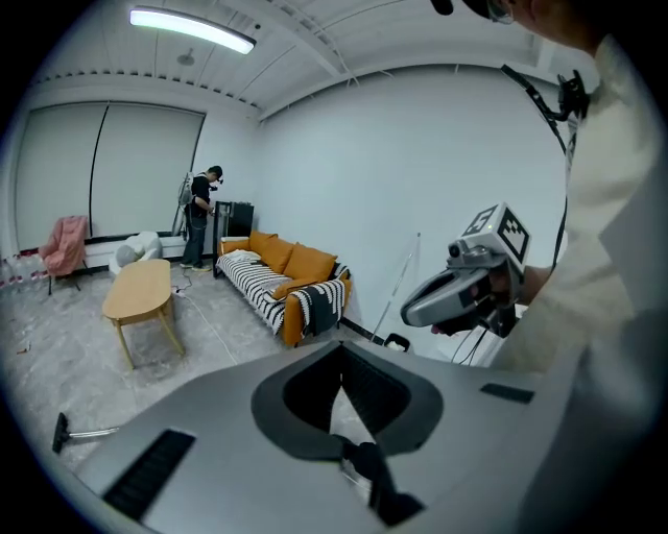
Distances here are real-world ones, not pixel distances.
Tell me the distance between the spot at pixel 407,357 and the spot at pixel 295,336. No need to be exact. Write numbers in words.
One hundred ten centimetres
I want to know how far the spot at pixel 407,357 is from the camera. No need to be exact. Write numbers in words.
Eight centimetres
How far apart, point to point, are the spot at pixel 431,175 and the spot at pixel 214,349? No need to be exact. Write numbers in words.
Two hundred ten centimetres
